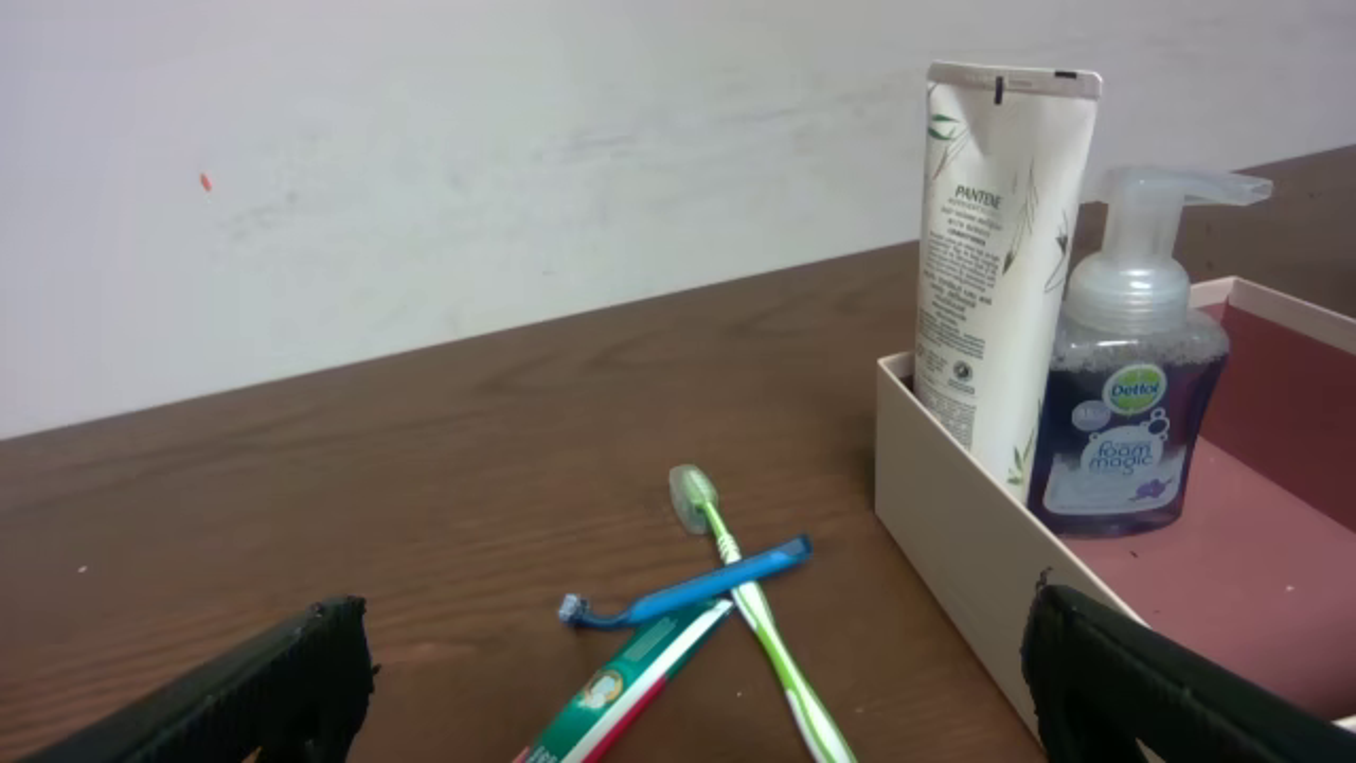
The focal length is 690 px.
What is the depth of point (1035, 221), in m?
0.221
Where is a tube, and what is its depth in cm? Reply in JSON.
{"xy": [1009, 115], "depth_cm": 22.3}
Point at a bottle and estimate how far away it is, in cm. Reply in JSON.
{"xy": [1140, 348], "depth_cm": 27.3}
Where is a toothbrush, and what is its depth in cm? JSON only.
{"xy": [689, 486], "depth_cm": 36.9}
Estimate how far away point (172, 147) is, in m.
0.499
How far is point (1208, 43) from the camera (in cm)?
64.2
